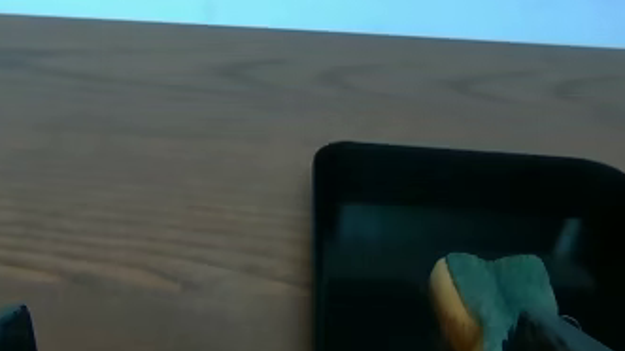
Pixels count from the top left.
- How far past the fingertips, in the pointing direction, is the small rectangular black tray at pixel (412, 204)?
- approx. 24.7 cm
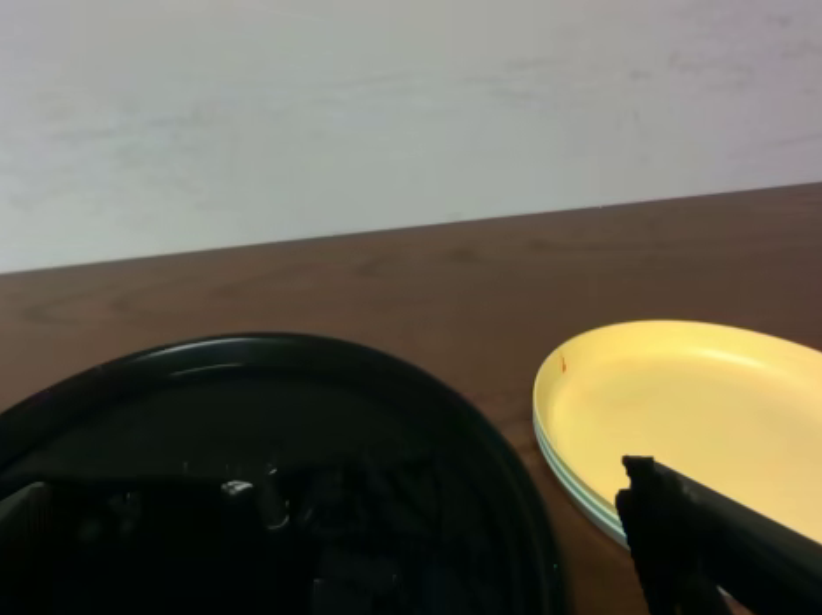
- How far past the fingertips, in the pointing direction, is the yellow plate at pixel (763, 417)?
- approx. 19.8 cm
